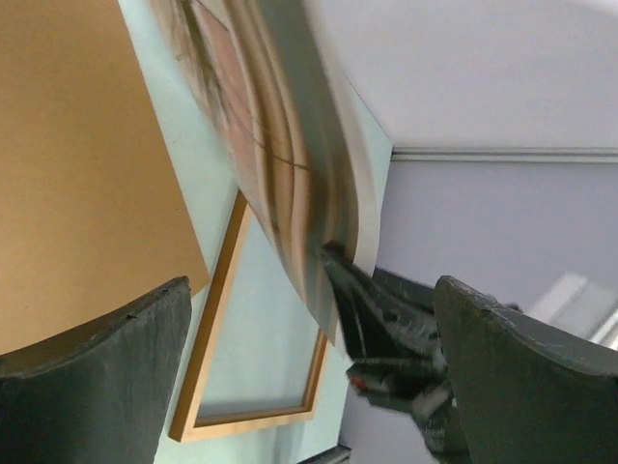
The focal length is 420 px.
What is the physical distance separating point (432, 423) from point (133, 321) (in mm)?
162

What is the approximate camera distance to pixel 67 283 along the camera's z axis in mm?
353

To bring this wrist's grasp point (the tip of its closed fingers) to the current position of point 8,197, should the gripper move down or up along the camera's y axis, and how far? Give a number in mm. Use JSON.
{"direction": "up", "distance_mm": 45}

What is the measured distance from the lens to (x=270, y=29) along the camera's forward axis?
228 mm

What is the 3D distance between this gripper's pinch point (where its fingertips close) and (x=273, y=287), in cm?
48.5

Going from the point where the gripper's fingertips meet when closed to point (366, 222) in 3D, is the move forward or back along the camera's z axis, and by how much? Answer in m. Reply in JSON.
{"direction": "forward", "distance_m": 0.106}

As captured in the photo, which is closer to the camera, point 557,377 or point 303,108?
point 557,377

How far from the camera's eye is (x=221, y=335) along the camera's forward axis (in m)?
0.534

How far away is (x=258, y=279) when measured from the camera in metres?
0.589

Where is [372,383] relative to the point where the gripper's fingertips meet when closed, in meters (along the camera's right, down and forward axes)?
(0.037, 0.071, 0.098)

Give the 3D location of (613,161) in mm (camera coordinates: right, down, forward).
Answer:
(631, -145, 843)

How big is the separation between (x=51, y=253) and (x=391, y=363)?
284mm

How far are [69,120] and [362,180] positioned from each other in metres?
0.256

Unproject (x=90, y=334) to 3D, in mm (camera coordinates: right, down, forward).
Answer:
(-48, 23, 92)

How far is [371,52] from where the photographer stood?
0.685 m

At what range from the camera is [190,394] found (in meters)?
0.480

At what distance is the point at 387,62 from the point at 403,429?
2.519 feet

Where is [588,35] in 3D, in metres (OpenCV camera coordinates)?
(0.377, -0.265, 0.549)

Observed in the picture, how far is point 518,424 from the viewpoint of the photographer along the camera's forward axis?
86mm

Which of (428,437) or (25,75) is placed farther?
(25,75)

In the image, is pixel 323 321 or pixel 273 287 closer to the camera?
pixel 323 321

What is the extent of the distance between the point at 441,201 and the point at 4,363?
99.6 centimetres

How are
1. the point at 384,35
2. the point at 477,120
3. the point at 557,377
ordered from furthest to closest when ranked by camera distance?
the point at 477,120 > the point at 384,35 > the point at 557,377

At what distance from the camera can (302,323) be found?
0.713 metres

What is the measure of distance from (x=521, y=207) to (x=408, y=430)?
1.821 feet

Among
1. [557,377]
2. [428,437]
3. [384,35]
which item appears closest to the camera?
[557,377]

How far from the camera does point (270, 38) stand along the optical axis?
229mm
